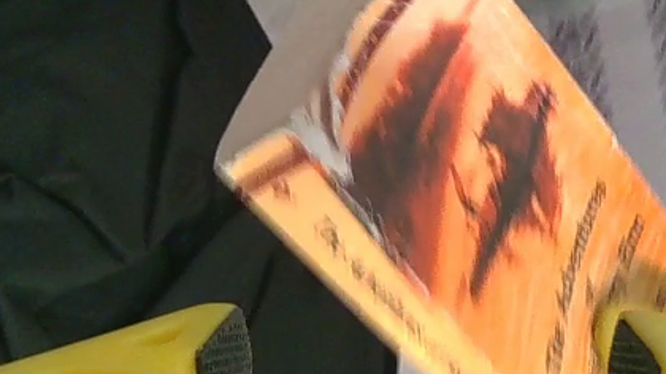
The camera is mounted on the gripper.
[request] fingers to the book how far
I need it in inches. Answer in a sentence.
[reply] That's about 2.3 inches.
